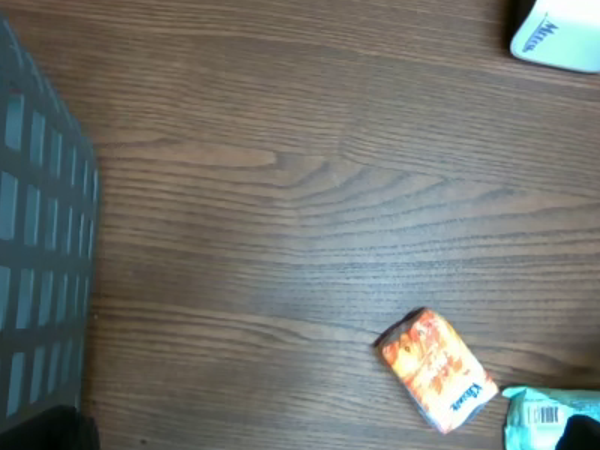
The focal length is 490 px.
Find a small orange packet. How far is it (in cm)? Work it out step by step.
Location: (449, 383)
Endpoints: (401, 321), (471, 415)
Apparent size = sqrt((471 - 401)**2 + (415 - 321)**2) = 117 px
True size ~ 8.2 cm
Depth = focal length * true size / apparent size = 490 * 8.2 / 117 = 34.3 cm
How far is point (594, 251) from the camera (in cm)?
38.5
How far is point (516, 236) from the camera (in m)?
0.380
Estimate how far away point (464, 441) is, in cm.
36.5
